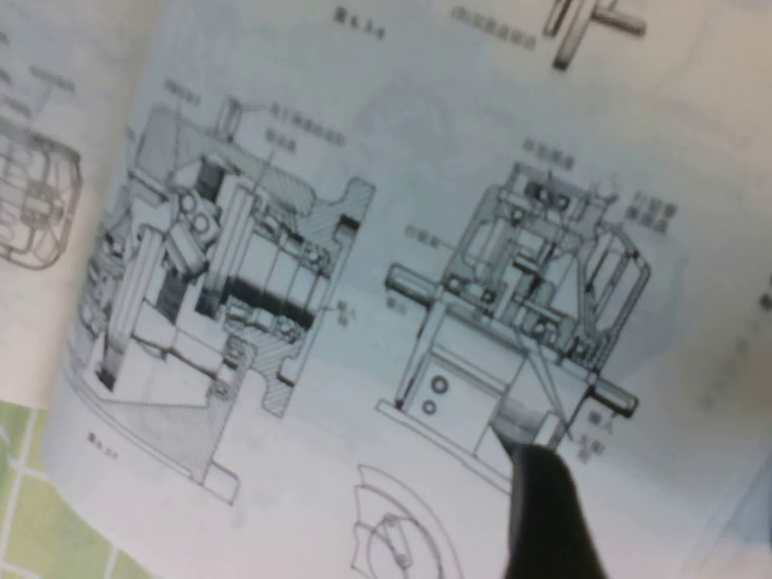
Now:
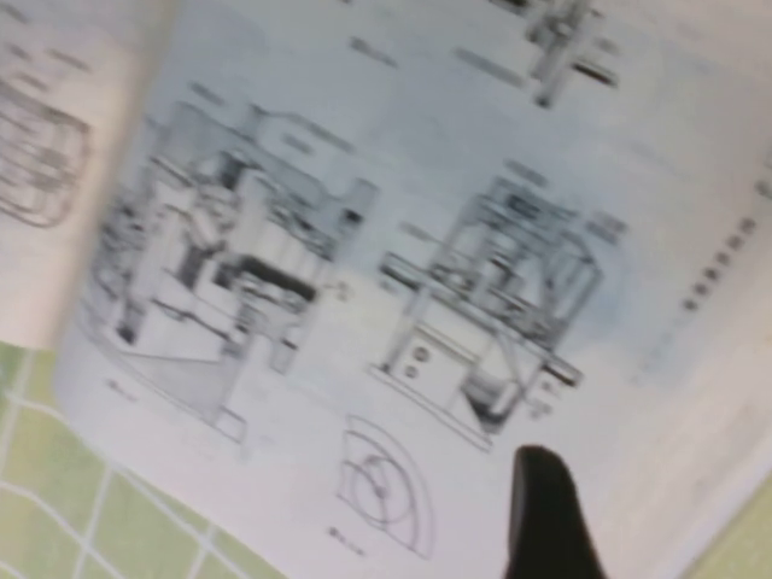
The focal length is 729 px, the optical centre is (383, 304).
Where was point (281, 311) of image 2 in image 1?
[274, 342]
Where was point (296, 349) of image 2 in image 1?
[293, 386]
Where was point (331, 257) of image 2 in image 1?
[327, 273]
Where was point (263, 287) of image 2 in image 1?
[252, 314]
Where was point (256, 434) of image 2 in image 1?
[250, 491]
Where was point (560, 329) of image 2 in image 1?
[605, 345]
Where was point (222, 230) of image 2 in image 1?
[204, 250]
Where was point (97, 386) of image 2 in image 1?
[78, 440]
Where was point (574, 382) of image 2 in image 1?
[629, 412]
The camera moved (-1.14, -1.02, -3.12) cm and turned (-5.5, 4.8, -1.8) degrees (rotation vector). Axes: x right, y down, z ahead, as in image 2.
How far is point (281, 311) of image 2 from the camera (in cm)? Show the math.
In image 1: (274, 342)
Lens distortion: small
With the camera's turn undone = (274, 342) rotated by (5.5, -4.8, 1.8) degrees = (211, 268)
Parallax in x = 211 - 281 = -70 px
Pixels from centre = 211 - 383 = -172 px
Depth = (focal length * move right - pixels from centre * move ahead) / parallax = (729 * (-1.14) - (-172) * (-3.12)) / (-70) = (-831.06 - 536.64) / (-70) = -1367.7 / (-70) = 19.5 cm
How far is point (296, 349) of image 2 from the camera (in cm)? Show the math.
In image 1: (293, 386)
Lens distortion: small
With the camera's turn undone = (293, 386) rotated by (5.5, -4.8, 1.8) degrees = (229, 312)
Parallax in x = 229 - 296 = -67 px
Pixels from centre = 229 - 383 = -154 px
Depth = (focal length * move right - pixels from centre * move ahead) / parallax = (729 * (-1.14) - (-154) * (-3.12)) / (-67) = (-831.06 - 480.48) / (-67) = -1311.54 / (-67) = 19.6 cm
